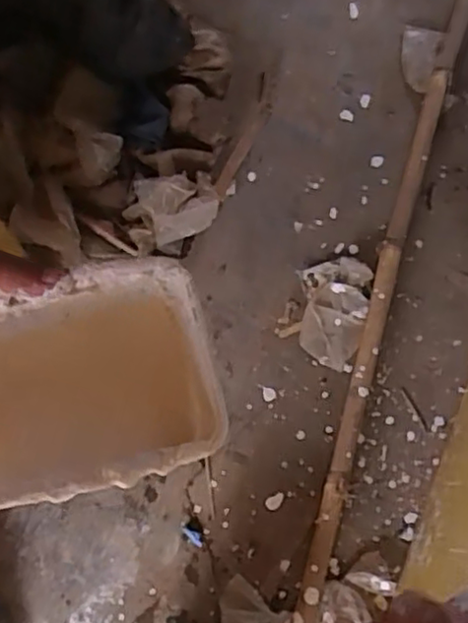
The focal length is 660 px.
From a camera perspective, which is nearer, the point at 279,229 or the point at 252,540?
the point at 252,540

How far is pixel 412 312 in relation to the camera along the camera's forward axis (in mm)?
1185

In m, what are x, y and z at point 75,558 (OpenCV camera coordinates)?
(-0.252, 0.390, 1.063)

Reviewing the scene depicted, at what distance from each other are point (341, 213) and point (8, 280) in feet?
3.105

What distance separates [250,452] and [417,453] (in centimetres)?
27.9

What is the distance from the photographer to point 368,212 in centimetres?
123.7

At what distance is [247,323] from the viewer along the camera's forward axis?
118.3 cm

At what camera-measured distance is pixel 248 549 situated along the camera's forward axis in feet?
3.546

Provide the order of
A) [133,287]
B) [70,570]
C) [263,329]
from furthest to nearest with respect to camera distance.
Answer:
[263,329] → [70,570] → [133,287]

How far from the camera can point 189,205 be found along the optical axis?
1.177 metres

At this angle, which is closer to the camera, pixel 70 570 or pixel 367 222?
pixel 70 570

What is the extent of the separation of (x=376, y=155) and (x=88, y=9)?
588mm

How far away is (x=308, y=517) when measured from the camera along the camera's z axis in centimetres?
108.9

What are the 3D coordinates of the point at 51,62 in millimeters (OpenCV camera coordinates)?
(-303, -416, 1075)

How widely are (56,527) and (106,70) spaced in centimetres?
75.6

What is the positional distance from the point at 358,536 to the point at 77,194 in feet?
2.533

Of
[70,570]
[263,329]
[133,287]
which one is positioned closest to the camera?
[133,287]

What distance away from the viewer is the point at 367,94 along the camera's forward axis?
4.244 ft

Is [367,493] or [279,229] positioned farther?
[279,229]

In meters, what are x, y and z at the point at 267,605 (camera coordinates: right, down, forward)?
(0.052, 0.454, 1.043)

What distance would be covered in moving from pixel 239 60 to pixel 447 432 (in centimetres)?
85.9

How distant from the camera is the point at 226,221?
123.2 centimetres

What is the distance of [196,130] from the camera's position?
1.189 metres
